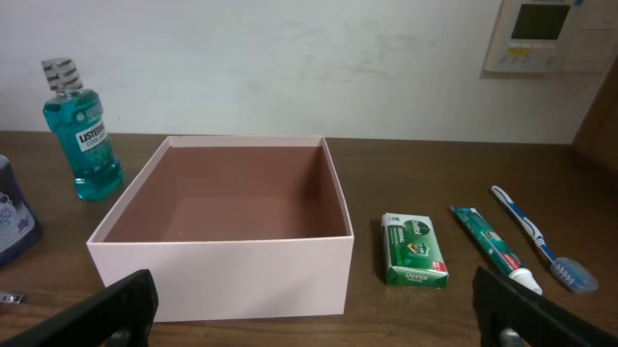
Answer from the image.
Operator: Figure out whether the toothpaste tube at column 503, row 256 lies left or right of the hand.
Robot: Right
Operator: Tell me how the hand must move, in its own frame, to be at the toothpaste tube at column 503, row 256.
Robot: Right by 202 millimetres, down by 141 millimetres, forward by 185 millimetres
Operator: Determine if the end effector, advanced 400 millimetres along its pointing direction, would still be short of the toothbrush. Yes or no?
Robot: No
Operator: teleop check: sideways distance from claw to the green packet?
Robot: Right by 105 millimetres
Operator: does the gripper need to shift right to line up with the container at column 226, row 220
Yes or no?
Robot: No
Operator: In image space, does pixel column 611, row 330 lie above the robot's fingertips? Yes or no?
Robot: No
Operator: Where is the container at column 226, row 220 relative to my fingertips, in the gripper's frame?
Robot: Left by 102 millimetres, down by 146 millimetres, forward by 259 millimetres
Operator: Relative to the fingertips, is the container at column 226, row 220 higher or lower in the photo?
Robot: Higher
